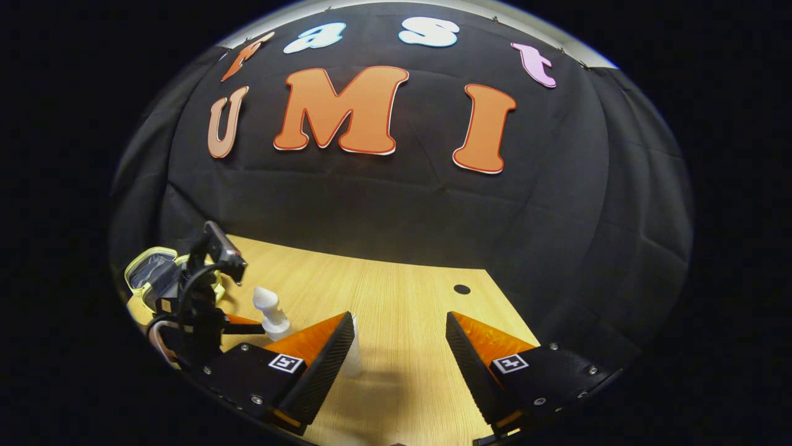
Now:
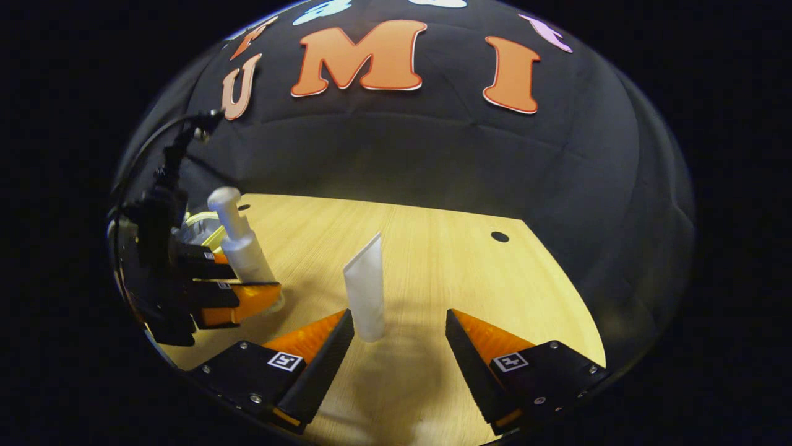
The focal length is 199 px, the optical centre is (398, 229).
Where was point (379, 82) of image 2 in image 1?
[356, 145]
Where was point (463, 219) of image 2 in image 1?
[428, 273]
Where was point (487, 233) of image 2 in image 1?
[450, 286]
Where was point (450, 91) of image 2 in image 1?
[421, 156]
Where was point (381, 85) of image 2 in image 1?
[357, 147]
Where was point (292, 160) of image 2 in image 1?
[273, 211]
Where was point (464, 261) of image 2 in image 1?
[428, 314]
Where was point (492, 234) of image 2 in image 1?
[455, 287]
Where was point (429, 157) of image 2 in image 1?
[398, 218]
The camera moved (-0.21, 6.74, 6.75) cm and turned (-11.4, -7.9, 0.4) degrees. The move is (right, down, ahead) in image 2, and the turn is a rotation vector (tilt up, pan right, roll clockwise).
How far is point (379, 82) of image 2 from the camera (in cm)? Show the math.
In image 1: (356, 145)
Lens distortion: too large to triangulate
Depth ~ 36.0 cm
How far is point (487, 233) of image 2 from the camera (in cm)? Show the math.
In image 1: (450, 286)
Lens distortion: too large to triangulate
Depth ~ 49.7 cm
